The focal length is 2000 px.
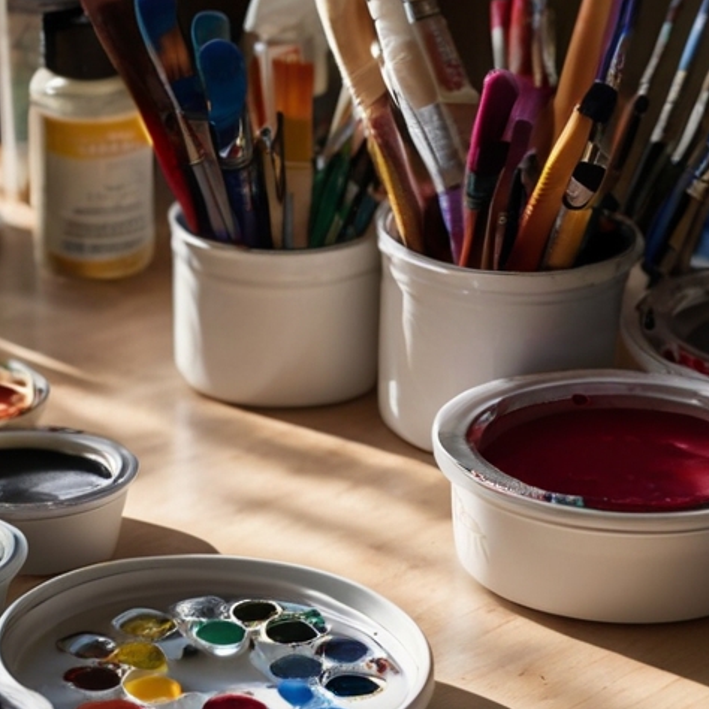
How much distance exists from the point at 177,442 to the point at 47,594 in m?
0.24

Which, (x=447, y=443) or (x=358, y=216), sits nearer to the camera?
(x=447, y=443)

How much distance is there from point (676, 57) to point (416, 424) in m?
1.63

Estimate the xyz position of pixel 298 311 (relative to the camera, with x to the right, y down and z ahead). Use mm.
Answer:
(-32, -25, 1158)

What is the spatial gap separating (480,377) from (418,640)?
24cm

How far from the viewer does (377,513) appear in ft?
3.49

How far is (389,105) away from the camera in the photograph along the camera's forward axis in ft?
3.61

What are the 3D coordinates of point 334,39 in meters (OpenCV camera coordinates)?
(-0.01, -0.17, 1.08)

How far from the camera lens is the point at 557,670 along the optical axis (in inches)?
36.3

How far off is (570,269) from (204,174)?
0.70 feet

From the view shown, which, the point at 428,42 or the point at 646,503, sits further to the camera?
the point at 428,42

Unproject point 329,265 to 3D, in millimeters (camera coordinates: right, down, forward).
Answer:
(-14, -51, 1152)

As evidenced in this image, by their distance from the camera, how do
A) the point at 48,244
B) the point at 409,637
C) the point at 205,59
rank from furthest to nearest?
the point at 48,244, the point at 205,59, the point at 409,637

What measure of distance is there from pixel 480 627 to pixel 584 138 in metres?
0.25

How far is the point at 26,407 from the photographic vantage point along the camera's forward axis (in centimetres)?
110

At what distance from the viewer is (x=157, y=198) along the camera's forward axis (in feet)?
5.03

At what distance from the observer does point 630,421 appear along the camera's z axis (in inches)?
41.8

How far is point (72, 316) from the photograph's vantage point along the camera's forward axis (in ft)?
4.28

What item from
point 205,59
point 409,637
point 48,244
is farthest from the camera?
point 48,244

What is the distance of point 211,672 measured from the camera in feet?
2.90

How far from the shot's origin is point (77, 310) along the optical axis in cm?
131

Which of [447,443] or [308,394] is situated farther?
[308,394]

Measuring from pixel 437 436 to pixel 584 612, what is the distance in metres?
0.12
